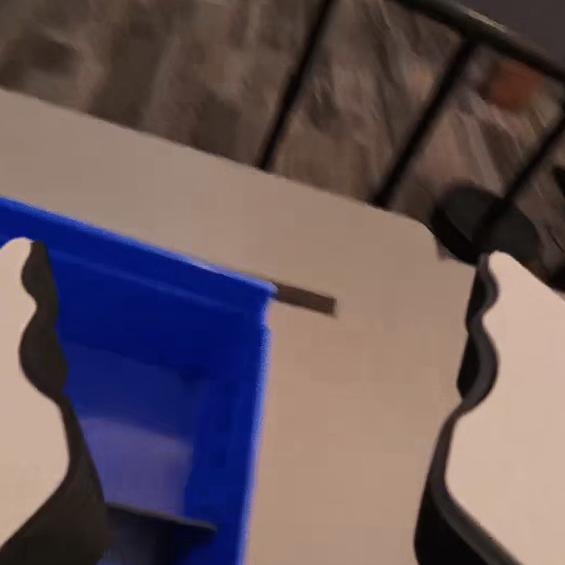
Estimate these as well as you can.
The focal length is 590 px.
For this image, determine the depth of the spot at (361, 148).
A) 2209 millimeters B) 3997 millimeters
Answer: A
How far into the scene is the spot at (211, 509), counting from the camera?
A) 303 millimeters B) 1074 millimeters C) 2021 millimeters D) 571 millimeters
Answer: A
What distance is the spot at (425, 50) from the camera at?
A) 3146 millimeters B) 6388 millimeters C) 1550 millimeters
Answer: A
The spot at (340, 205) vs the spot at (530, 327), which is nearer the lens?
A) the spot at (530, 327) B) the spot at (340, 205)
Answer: A
